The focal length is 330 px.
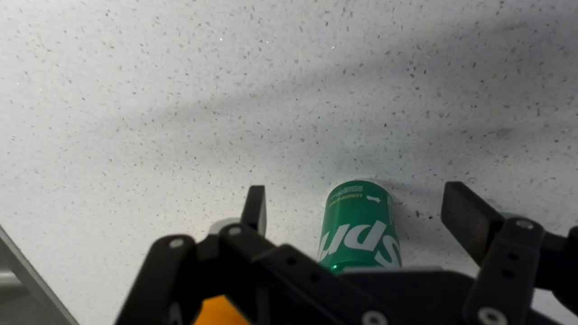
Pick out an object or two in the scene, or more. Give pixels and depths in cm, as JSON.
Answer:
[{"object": "green can", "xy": [359, 226], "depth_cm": 20.7}]

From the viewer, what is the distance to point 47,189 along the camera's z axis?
12.99 inches

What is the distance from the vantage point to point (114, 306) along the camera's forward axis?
0.418 m

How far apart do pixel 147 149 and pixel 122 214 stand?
0.294 ft

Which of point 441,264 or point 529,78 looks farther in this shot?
point 441,264

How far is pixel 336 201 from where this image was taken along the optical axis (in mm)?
243

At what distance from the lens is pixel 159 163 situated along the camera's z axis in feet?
0.945

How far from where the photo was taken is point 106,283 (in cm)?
39.4

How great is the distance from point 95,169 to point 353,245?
24.8 cm

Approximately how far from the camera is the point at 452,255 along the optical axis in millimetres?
285

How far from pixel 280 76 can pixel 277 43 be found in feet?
0.073

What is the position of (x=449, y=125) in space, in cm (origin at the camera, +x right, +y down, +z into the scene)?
(10.7, -2.6, 22.6)

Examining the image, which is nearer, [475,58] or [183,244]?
[183,244]

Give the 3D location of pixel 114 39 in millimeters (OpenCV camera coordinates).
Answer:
(-127, -88, 237)

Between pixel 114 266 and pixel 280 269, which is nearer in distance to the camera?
pixel 280 269

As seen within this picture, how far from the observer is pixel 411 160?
0.246m

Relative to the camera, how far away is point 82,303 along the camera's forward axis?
427 millimetres

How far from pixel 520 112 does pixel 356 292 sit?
199 mm
